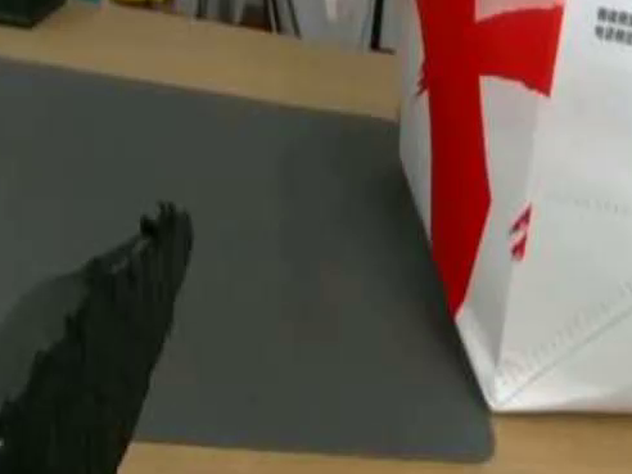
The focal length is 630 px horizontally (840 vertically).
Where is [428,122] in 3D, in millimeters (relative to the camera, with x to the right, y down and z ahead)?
(61, -46, 333)

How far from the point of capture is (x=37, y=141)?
51.6 centimetres

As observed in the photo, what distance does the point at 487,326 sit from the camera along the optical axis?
312 mm

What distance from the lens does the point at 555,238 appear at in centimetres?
28.4

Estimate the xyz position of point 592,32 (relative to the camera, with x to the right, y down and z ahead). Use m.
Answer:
(0.120, -0.067, 0.256)

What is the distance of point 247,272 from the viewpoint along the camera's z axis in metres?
0.42

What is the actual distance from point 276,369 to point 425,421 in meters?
0.09

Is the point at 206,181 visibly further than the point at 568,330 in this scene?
Yes

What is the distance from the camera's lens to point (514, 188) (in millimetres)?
284

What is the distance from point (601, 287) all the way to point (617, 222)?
26 millimetres

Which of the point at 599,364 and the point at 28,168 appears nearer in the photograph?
the point at 599,364

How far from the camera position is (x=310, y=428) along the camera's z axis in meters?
0.32

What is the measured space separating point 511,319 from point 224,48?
21.04 inches

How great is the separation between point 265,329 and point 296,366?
34 millimetres

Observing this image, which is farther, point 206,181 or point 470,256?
point 206,181

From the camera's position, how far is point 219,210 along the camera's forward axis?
47.7 centimetres

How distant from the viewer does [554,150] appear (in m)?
0.27

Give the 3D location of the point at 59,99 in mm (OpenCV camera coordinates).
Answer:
(-221, -90, 578)

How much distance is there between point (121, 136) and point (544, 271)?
0.38 m

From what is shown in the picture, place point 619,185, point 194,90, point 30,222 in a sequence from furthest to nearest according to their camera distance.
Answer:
1. point 194,90
2. point 30,222
3. point 619,185

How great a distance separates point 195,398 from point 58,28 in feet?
1.59

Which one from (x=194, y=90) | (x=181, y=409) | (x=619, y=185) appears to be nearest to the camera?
(x=619, y=185)

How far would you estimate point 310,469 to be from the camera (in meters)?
0.30
